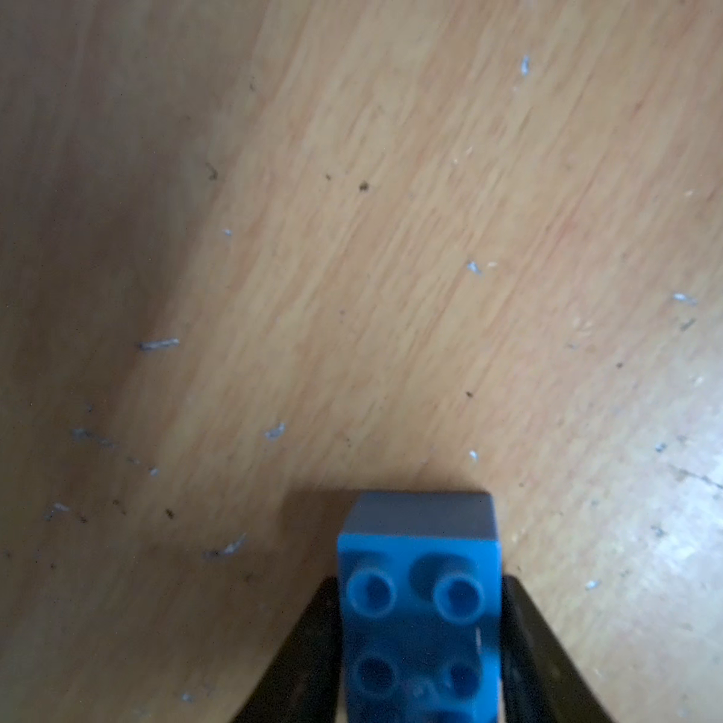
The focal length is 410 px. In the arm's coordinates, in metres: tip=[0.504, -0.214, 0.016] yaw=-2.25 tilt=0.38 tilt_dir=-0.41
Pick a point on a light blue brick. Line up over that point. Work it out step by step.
Light blue brick: at (420, 526)
Where the gripper would land: (411, 594)
Offset right in the picture ~ 0.003 m
Offset up in the picture ~ 0.023 m
Picture right, in the arm's axes = (cos(yaw), sin(yaw)) = (cos(-2.25), sin(-2.25)) = (-0.628, -0.778)
Picture up, in the arm's axes = (-sin(yaw), cos(yaw)) = (0.778, -0.628)
Move = offset right * picture right + offset up * picture up = 0.003 * (-0.628, -0.778) + 0.023 * (0.778, -0.628) = (0.016, -0.017) m
New position = tip + move = (0.504, -0.214) + (0.016, -0.017) = (0.520, -0.231) m
Distance to move = sqrt(0.016**2 + (-0.017)**2) = 0.023 m
Lined up already (within 0.02 m)? 0.023 >= 0.02, so no
